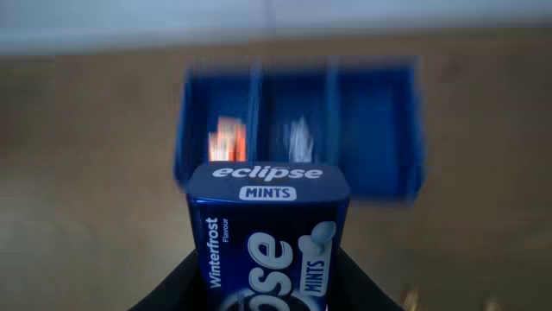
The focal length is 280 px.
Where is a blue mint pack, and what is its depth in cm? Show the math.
Pixel: (267, 207)
Edges: (194, 236), (341, 236)
Size in the image = 341 - 194 = 147 px
True size ≈ 3.2 cm
Depth = focal length * true size / size in the image = 280 * 3.2 / 147 = 6.1 cm
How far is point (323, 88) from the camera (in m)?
0.398
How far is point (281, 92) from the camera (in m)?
0.416
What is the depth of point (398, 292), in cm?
34.1
